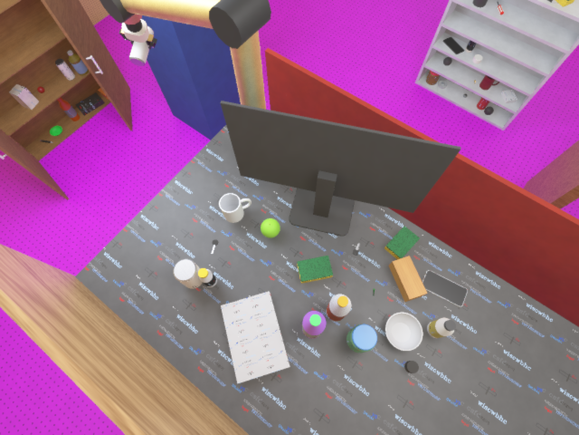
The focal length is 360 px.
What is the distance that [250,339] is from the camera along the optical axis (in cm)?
111.9

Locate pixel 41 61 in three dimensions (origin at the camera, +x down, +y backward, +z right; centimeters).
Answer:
(-97.2, -222.6, -154.7)

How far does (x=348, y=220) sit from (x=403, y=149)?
0.451m

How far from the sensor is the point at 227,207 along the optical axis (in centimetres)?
131.9

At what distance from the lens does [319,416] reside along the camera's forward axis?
3.459ft

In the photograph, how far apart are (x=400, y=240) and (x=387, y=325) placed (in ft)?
0.953

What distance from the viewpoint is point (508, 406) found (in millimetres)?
1057

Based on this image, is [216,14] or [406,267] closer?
[216,14]

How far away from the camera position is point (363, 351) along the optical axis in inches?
40.86

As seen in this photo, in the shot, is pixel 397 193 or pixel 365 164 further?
pixel 397 193

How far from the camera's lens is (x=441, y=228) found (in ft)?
5.273

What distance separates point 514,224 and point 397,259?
458 millimetres

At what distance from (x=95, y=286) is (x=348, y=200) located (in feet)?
3.062

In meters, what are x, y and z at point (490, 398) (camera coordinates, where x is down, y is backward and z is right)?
(0.539, -1.067, 0.601)

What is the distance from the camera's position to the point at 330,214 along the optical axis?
129.8cm

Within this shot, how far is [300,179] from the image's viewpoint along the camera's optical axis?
1.141 m

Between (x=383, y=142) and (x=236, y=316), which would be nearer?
(x=383, y=142)
